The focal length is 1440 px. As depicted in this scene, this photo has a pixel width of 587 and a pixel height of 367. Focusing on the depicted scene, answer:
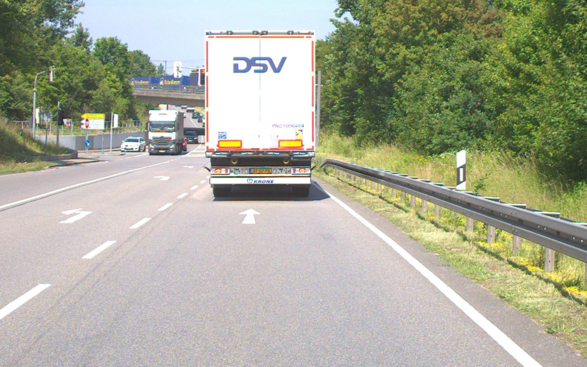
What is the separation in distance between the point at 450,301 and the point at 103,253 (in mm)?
6351

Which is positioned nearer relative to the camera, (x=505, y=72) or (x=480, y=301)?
(x=480, y=301)

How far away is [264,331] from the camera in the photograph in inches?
438

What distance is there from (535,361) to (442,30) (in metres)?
59.1

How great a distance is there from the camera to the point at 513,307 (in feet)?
41.8

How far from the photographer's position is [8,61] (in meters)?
71.5

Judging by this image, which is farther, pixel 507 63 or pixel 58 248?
pixel 507 63

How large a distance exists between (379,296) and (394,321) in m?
1.87

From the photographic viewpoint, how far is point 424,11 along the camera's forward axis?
68.6 m

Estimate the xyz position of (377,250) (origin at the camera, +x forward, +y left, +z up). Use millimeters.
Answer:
(18897, -1102, -875)

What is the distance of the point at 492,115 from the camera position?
49699mm

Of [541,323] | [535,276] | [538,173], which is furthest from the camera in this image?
[538,173]

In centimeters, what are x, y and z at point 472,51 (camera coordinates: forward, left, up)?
(5238, -650, 477)

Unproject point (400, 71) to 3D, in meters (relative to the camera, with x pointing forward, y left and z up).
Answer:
(69.37, -5.17, 5.37)

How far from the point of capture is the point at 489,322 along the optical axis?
11.7m

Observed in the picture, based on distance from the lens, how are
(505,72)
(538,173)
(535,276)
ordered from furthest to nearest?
(505,72)
(538,173)
(535,276)

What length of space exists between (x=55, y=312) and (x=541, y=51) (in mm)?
24165

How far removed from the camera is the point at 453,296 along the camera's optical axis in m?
13.6

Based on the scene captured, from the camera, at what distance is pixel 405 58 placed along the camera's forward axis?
73.8 m

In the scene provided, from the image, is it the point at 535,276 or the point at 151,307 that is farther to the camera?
the point at 535,276

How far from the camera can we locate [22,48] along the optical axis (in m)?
77.4

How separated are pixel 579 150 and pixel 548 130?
79.8 inches

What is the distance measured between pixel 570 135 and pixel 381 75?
4950 centimetres
